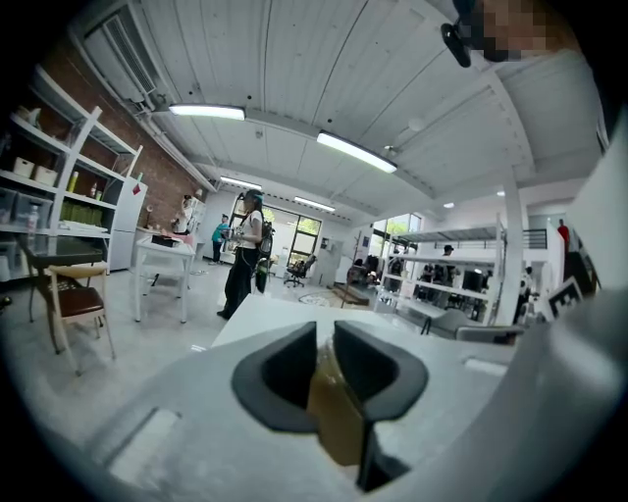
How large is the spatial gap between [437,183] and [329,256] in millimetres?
3893

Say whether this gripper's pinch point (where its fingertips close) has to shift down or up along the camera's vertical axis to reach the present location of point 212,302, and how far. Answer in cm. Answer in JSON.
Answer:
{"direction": "down", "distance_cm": 75.3}

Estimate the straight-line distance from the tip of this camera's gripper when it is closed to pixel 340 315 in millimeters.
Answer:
761

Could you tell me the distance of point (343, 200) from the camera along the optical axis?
407.0 cm

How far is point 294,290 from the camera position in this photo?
3996 millimetres

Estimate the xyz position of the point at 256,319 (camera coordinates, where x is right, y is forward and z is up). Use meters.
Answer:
(-0.249, 0.531, -0.274)

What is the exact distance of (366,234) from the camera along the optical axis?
574.3 cm

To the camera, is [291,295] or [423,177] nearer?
[423,177]

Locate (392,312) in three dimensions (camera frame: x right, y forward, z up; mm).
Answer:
(1659, 3014, -1406)

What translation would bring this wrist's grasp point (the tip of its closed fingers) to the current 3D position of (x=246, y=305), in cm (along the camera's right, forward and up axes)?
(-34.5, 51.5, -20.3)

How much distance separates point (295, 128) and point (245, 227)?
1.559 metres

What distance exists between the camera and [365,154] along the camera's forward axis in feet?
5.730

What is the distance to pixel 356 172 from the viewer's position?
278.3 centimetres

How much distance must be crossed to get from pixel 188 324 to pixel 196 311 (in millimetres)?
333

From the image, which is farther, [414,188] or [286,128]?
[414,188]

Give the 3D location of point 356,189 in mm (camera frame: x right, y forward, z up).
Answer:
(934, 3518, 1524)

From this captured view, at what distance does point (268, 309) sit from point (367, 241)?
18.229ft

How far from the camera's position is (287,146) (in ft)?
7.887

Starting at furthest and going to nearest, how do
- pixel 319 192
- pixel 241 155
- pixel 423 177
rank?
pixel 319 192 > pixel 241 155 > pixel 423 177

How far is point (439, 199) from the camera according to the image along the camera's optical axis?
8.025ft

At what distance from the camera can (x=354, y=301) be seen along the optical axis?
377.9cm

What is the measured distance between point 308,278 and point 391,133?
462.7 centimetres

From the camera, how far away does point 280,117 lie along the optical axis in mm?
1683

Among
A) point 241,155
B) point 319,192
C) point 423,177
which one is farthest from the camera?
point 319,192

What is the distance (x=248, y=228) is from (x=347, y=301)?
3121 mm

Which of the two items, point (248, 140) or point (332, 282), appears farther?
point (332, 282)

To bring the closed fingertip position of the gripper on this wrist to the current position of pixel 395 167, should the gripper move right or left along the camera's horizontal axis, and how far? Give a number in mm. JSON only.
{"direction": "right", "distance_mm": 1083}
